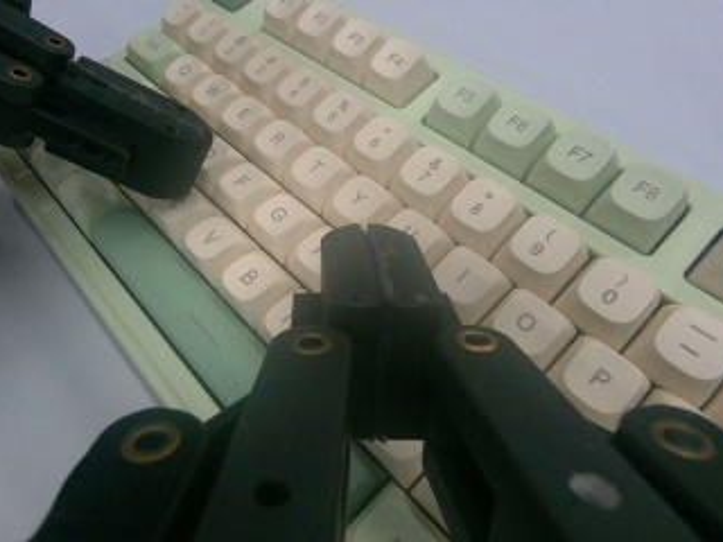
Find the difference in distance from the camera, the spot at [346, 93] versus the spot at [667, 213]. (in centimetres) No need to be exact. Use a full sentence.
From the camera, the spot at [346, 93] is more distant than the spot at [667, 213] by 4 centimeters.
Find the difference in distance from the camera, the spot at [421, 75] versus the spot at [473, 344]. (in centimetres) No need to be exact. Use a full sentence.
From the camera, the spot at [421, 75] is more distant than the spot at [473, 344] by 8 centimeters.
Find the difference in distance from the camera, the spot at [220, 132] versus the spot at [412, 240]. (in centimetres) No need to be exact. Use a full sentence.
From the camera, the spot at [220, 132] is more distant than the spot at [412, 240] by 6 centimeters.
